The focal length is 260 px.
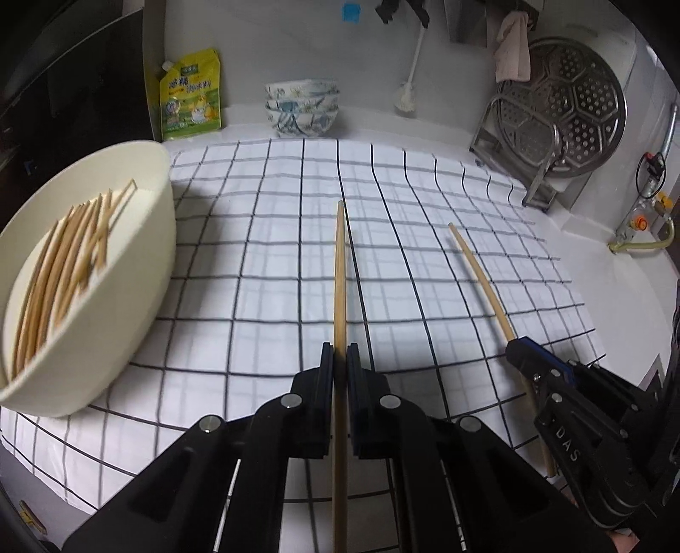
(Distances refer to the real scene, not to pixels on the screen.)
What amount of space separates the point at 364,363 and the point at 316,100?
34.0 cm

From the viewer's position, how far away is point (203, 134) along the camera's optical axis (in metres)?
0.38

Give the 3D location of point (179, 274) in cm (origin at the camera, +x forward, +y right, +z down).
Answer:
(18.7, -13.3, -0.9)

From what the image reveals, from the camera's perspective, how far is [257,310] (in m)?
0.18

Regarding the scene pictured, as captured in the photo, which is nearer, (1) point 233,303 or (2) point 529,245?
(1) point 233,303

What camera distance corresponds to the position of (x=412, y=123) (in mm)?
448

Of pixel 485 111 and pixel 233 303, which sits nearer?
pixel 233 303

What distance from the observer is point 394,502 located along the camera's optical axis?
110 mm

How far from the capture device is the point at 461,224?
28.3 centimetres

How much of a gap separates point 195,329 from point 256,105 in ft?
1.45

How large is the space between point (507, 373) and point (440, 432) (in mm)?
148

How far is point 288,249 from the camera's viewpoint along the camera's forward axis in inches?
8.62

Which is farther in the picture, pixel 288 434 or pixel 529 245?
pixel 529 245

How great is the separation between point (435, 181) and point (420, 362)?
27.3 centimetres

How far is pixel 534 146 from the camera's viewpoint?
0.32 m

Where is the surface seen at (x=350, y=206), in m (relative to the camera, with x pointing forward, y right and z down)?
(0.269, 0.011, -0.084)

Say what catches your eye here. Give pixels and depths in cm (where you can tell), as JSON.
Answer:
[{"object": "cream tub", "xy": [157, 238], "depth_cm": 13.3}, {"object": "wooden chopstick", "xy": [340, 272], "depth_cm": 17.2}, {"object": "yellow pouch", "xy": [191, 96], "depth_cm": 32.7}, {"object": "perforated steamer plate", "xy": [565, 106]}, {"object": "checked cloth", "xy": [276, 264], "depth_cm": 20.7}]

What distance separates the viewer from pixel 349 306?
192 millimetres
